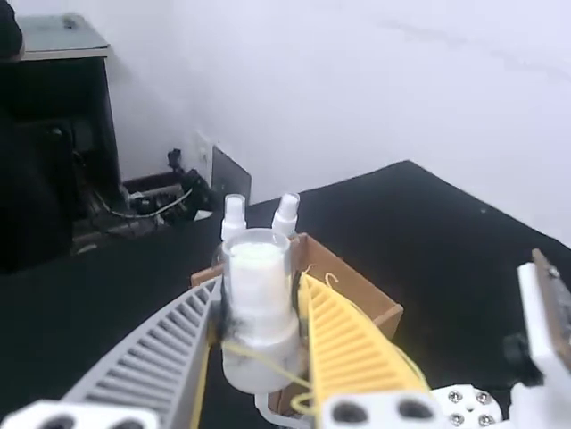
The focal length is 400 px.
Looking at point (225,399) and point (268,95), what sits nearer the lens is point (225,399).
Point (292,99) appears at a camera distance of 107.1 cm.
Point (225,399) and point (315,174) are 76.9 cm apart.
